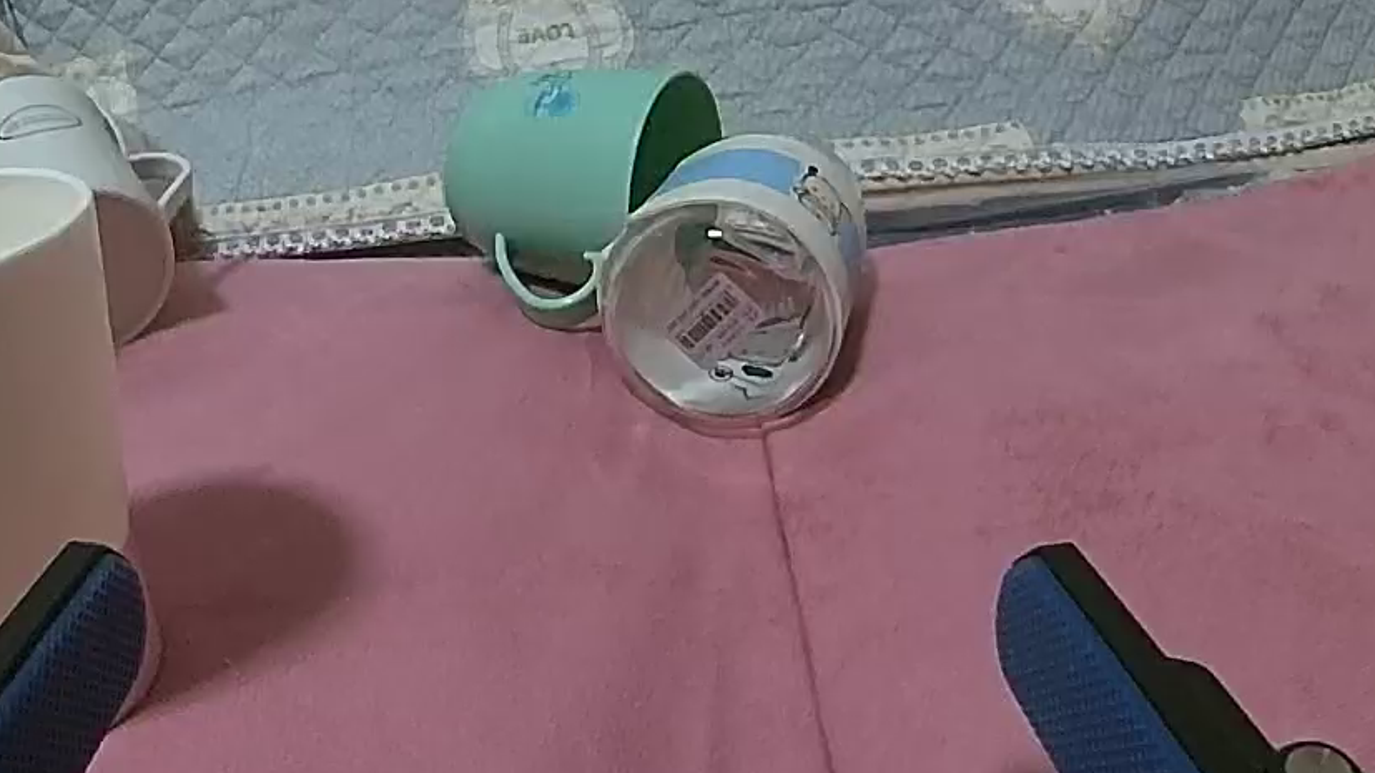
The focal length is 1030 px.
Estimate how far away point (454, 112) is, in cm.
53.0
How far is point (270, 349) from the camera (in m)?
0.357
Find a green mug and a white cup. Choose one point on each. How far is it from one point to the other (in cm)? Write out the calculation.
Green mug: at (552, 157), depth ≈ 38.0 cm
White cup: at (25, 118), depth ≈ 36.7 cm
Difference in the image plane ≈ 21.2 cm
Depth difference = 38.0 - 36.7 = 1.3 cm
Distance = √(difference in the image plane² + depth difference²) = √(21.2² + 1.3²) = 21.2 cm
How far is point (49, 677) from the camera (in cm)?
8.4
